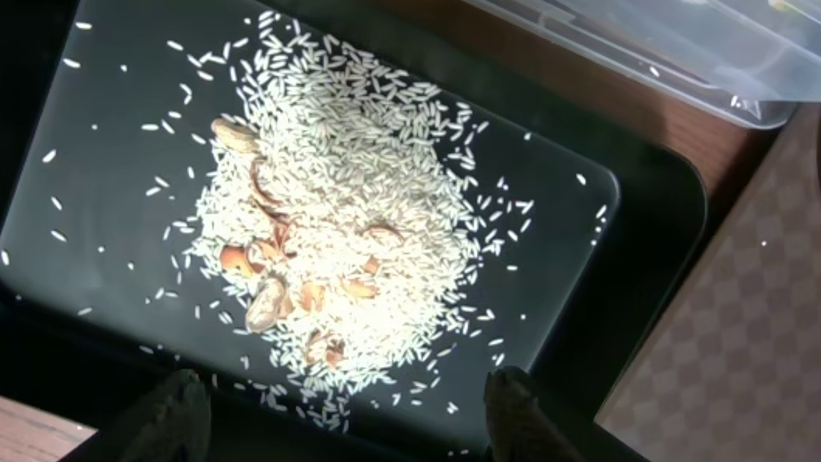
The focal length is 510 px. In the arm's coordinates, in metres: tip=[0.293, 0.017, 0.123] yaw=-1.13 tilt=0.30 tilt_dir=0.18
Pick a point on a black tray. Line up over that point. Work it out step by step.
Black tray: pixel (61, 365)
Going straight down, the gripper lands at: (315, 248)
Gap right in the image ~ -0.110 m
Gap up in the image ~ -0.050 m
Image right, in the arm's axes = (cos(yaw), sin(yaw)) = (cos(-1.13), sin(-1.13)) = (0.427, -0.904)
Image up, in the arm's axes = (-sin(yaw), cos(yaw)) = (0.904, 0.427)
Move = gap right * image right + gap up * image up = -0.110 * (0.427, -0.904) + (-0.050) * (0.904, 0.427) = (-0.092, 0.078) m
Goal = tip + move = (0.293, 0.017) + (-0.092, 0.078) = (0.201, 0.095) m
Distance to move = sqrt((-0.092)**2 + 0.078**2) = 0.121 m
Lined up before moving (within 0.02 m)? 0.121 >= 0.02, so no
